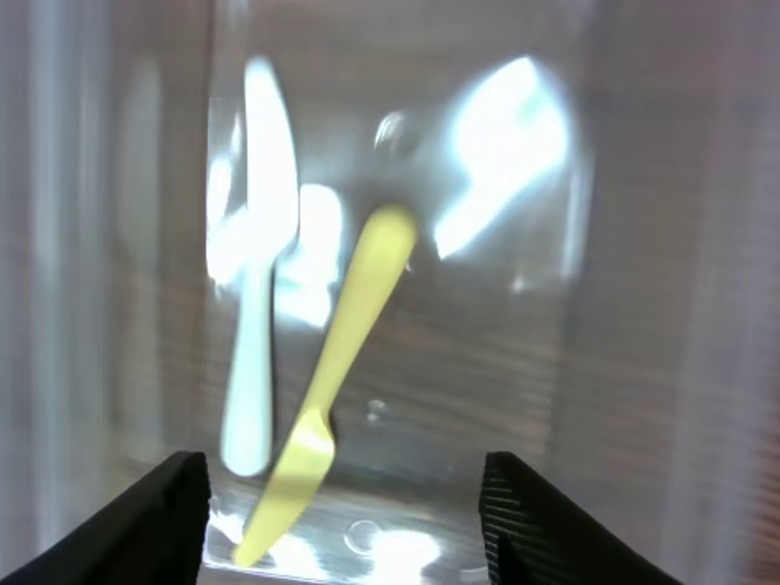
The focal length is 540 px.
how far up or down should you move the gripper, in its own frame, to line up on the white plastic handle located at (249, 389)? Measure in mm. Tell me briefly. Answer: It's 68 millimetres down.
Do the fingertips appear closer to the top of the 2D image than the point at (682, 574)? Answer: Yes.
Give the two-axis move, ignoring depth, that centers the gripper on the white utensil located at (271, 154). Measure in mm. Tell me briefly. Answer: Approximately 27 millimetres left and 30 millimetres up.
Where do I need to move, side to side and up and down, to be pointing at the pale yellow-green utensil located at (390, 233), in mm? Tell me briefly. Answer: Slide 22 millimetres right and 0 millimetres up.
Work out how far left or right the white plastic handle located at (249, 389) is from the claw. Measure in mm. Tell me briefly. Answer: Looks like 38 millimetres left.
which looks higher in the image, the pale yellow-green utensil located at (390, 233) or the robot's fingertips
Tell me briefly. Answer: The pale yellow-green utensil located at (390, 233) is higher in the image.
